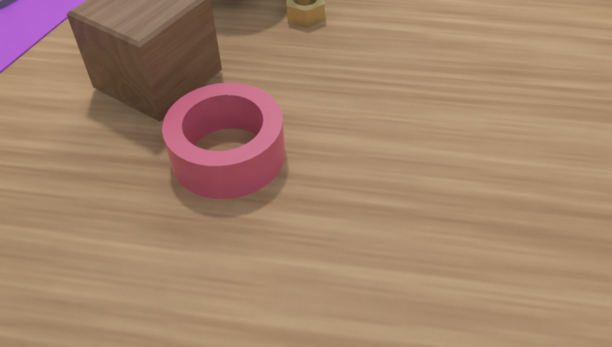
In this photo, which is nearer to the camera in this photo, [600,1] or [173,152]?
[173,152]

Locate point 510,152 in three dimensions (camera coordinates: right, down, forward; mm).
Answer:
(84, -9, 254)

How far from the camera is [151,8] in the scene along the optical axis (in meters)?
0.256

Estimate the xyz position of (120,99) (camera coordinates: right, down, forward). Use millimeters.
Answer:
(-83, -33, 278)

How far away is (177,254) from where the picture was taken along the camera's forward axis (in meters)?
0.225

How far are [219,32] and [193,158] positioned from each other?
0.352 ft

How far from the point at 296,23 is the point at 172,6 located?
7.9 cm

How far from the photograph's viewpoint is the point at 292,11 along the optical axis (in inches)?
12.30

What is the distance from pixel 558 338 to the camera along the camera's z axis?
19.9 centimetres

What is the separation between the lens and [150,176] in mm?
251

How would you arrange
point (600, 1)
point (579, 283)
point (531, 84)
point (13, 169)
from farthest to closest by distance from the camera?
point (600, 1) > point (531, 84) > point (13, 169) > point (579, 283)

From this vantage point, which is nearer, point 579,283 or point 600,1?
point 579,283

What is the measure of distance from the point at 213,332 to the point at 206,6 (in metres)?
0.137

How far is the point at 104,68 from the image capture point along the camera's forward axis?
26.8 cm

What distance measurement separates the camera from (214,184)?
9.27 inches

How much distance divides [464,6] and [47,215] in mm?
227

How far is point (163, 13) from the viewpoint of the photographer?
25.3 centimetres
